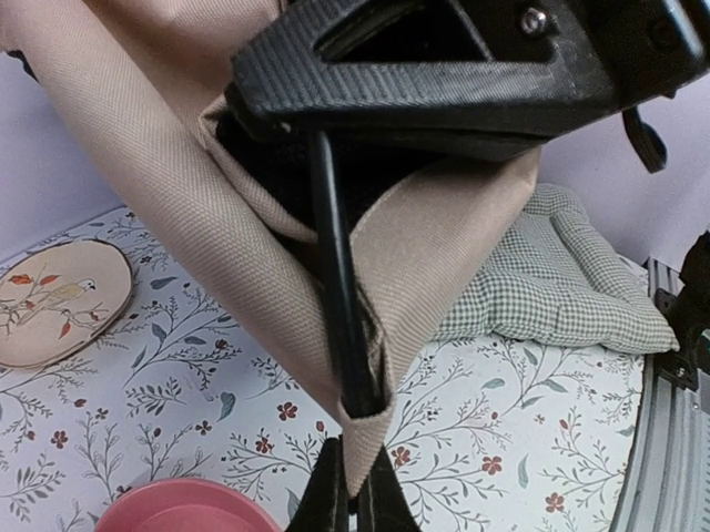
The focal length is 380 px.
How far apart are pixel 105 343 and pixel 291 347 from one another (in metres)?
0.328

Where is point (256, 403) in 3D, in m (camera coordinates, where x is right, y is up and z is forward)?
(-0.076, -0.115, 0.284)

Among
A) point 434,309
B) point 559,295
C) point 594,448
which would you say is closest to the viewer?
point 434,309

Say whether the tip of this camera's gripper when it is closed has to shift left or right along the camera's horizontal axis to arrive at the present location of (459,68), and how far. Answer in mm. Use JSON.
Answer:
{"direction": "right", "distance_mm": 20}

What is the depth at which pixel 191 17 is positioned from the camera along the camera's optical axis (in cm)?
8.4

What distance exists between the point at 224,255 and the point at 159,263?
39.3 cm

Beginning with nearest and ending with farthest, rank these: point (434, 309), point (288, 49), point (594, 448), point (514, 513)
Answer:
1. point (288, 49)
2. point (434, 309)
3. point (514, 513)
4. point (594, 448)

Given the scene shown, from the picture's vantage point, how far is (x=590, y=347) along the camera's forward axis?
1.185ft

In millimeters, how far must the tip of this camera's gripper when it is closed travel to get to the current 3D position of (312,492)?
29

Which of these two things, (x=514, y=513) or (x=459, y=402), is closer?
(x=514, y=513)

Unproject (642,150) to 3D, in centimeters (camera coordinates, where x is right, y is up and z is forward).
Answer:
(10.2, 3.9, 10.2)

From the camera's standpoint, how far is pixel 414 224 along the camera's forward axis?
9.1 cm

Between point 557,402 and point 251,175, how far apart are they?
34.3 cm

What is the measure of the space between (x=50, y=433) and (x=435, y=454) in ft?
1.033

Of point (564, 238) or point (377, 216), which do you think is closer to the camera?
point (377, 216)

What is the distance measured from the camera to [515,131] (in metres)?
0.079

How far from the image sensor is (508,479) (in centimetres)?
24.2

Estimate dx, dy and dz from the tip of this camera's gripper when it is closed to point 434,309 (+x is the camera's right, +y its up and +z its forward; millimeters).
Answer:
(19, 40, -5)

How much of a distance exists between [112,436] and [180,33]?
28.7 centimetres

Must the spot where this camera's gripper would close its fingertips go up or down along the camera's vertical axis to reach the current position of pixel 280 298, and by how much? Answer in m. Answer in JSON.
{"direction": "up", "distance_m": 0.044}

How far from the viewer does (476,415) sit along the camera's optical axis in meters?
0.291

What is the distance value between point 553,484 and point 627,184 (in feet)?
1.723

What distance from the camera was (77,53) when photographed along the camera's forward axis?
0.227 feet

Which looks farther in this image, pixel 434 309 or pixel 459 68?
pixel 434 309

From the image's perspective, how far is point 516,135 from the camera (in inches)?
3.38

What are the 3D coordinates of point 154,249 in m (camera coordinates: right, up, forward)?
(-0.246, 0.014, 0.430)

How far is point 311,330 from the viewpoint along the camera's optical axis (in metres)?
0.074
